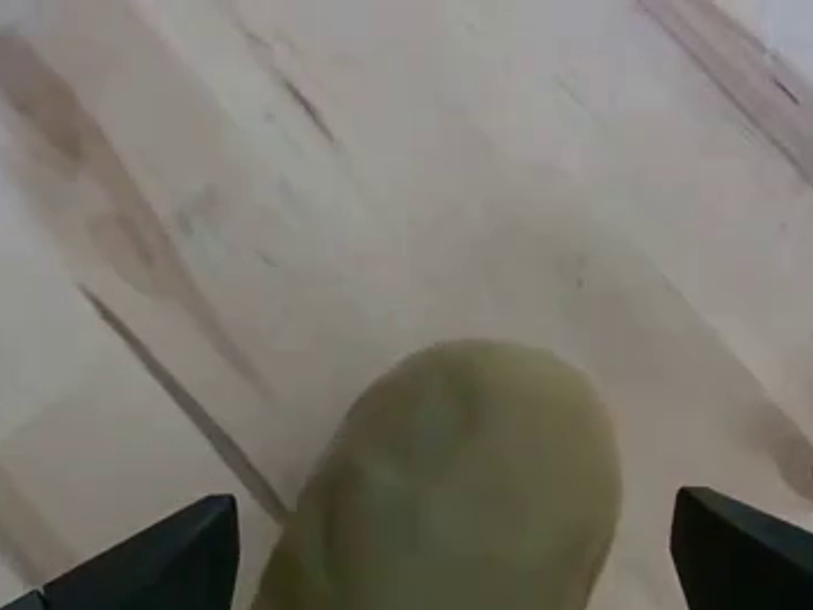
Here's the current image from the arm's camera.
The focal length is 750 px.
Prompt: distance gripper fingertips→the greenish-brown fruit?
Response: ~1.4 cm.

